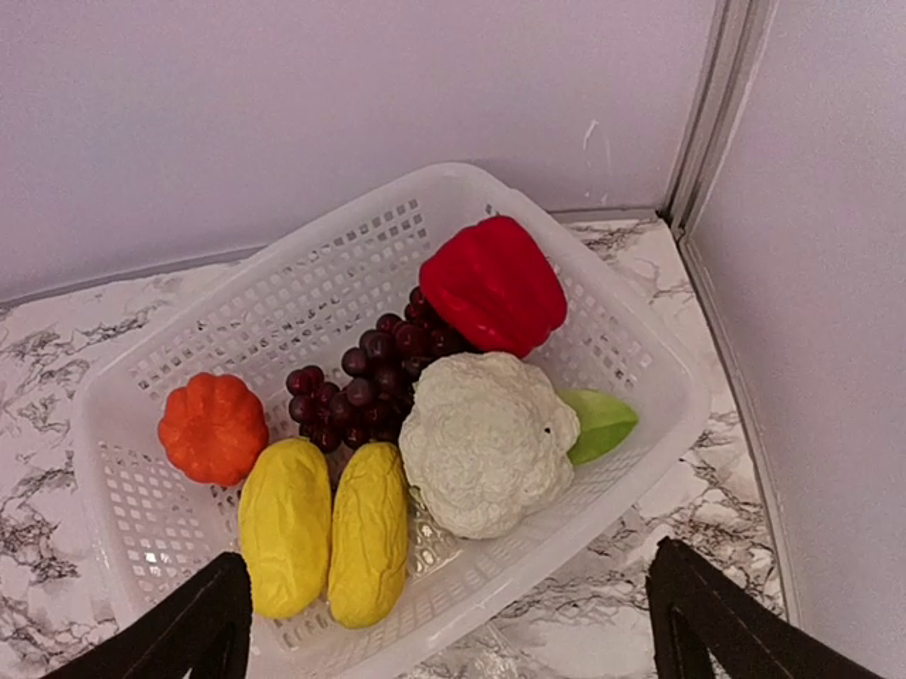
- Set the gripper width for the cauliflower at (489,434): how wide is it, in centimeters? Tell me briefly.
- The width of the cauliflower at (489,434) is 10.2 centimeters.
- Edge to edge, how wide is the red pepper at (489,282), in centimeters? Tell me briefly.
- Width-wise, the red pepper at (489,282) comes in at 7.2 centimeters.
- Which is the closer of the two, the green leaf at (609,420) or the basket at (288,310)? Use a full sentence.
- For the green leaf at (609,420) versus the basket at (288,310), closer to the camera is the green leaf.
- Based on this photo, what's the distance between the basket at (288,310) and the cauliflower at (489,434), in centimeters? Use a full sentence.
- The distance separating the basket at (288,310) and the cauliflower at (489,434) is roughly 17.9 centimeters.
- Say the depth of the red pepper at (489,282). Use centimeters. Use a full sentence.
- The red pepper at (489,282) is at a depth of 29.2 centimeters.
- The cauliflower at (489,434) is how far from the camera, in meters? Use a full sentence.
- The distance from the camera to the cauliflower at (489,434) is 0.259 meters.
